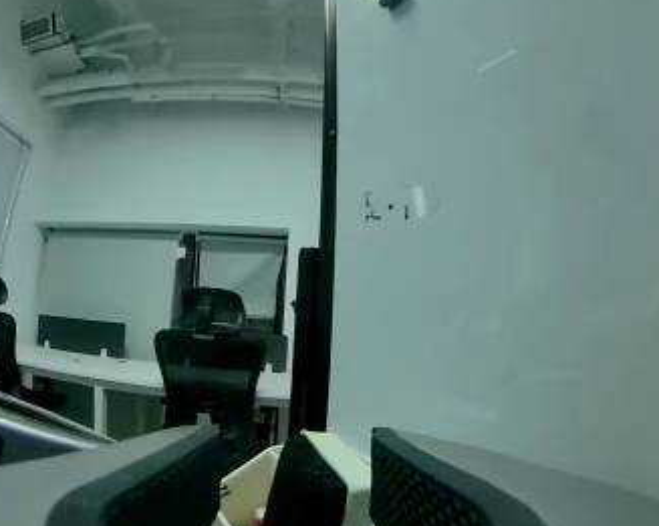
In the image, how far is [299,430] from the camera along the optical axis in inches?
9.93

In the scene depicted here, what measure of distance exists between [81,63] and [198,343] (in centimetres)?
258.5

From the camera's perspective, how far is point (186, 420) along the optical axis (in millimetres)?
1252

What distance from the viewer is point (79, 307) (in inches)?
77.78

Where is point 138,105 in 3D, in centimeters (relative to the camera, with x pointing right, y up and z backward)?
(-165.9, 144.3, -225.6)

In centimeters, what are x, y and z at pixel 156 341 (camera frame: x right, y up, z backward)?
(-82.2, -37.0, -127.5)

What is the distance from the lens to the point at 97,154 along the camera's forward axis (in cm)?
213.5

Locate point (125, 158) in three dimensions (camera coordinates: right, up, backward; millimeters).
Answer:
(-1680, 917, -2172)

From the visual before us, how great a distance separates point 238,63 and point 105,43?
114.6 centimetres

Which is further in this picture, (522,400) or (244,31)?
(244,31)

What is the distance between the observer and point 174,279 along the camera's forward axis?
216.4 cm

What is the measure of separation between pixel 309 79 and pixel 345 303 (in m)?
2.302

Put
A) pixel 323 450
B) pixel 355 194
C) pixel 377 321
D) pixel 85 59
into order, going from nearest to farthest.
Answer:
pixel 323 450 → pixel 377 321 → pixel 355 194 → pixel 85 59

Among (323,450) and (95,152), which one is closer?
(323,450)

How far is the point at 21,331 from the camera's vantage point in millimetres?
1724

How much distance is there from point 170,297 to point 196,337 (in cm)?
109.5

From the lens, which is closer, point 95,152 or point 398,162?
point 398,162

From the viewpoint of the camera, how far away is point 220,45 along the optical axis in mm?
2194

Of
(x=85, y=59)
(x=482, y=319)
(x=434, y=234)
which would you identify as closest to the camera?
(x=482, y=319)

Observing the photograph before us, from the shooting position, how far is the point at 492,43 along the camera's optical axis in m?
0.173

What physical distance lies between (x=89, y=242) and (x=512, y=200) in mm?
2843

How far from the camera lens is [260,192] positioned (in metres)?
2.310

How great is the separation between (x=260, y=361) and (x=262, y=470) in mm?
1201
